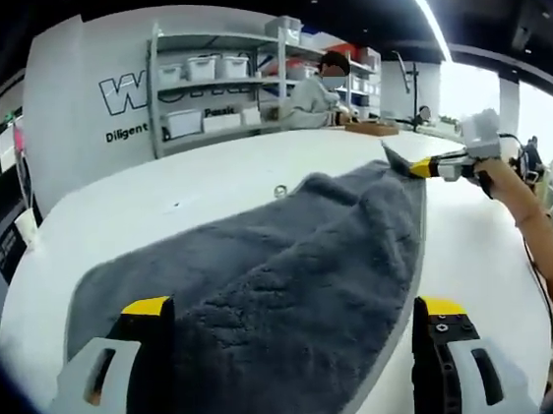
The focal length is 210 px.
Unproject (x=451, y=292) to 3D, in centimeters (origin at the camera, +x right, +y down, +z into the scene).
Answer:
(16.7, 8.3, 13.6)

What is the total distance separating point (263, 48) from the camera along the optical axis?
232.9 cm

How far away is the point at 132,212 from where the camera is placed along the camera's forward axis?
1.124 feet

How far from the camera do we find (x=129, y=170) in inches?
27.70

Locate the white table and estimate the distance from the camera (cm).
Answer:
(190, 185), 44.9 cm

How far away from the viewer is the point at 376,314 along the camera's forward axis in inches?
5.33

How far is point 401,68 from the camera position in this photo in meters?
1.312

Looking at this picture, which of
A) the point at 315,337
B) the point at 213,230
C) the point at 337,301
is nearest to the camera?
the point at 315,337

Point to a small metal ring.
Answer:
(281,191)

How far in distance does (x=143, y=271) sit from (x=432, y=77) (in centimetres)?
650.0

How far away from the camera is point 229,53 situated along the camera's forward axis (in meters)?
2.232

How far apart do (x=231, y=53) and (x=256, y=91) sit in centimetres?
70.3

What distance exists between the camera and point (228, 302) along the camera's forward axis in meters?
0.153

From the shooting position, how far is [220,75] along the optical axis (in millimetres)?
1845

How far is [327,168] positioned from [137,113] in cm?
240.9

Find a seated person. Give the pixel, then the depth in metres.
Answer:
(313, 96), 1.351 metres

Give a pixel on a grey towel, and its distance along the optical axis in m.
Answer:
(278, 268), 0.177 m

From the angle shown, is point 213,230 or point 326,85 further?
point 326,85

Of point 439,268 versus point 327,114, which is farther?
point 327,114

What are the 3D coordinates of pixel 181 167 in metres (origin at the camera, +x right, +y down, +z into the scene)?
(-0.303, -0.124, 0.609)

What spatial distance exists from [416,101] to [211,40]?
7.578 ft
